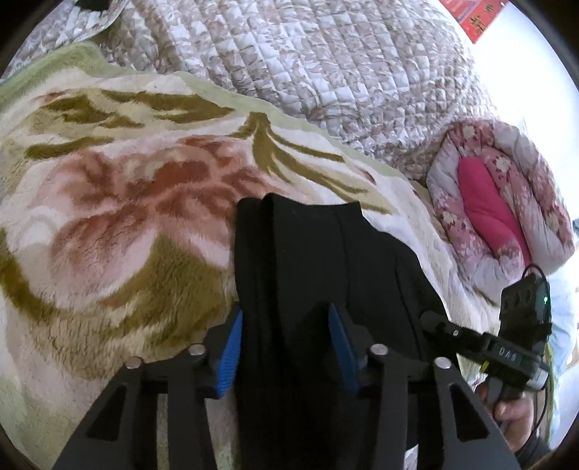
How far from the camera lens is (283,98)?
1.126 ft

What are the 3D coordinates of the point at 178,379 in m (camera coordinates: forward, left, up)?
(0.058, 0.036, -0.043)

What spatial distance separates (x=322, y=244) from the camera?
0.515ft

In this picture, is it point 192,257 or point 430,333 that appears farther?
point 430,333

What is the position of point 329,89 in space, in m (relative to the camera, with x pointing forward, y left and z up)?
(0.339, -0.084, 0.303)

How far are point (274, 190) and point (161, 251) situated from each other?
0.417ft

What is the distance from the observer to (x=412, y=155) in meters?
0.482

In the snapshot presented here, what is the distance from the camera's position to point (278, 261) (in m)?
0.131

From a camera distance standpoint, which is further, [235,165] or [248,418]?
[235,165]

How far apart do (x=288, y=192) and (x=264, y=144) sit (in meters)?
0.091

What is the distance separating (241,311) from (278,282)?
0.027m

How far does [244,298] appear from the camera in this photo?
121mm

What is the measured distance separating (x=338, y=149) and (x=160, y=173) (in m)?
0.300

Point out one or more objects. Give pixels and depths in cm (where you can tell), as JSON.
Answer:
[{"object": "black pants", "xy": [326, 260], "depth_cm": 15.0}, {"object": "floral fleece blanket", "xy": [119, 224], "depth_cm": 11.6}, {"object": "rolled pink floral quilt", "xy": [507, 203]}, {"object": "quilted bedspread", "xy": [326, 65], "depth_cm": 31.1}]

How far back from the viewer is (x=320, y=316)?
123 mm

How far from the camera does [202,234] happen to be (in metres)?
0.133

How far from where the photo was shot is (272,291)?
0.409ft

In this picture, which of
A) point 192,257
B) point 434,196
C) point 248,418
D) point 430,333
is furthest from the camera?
point 434,196
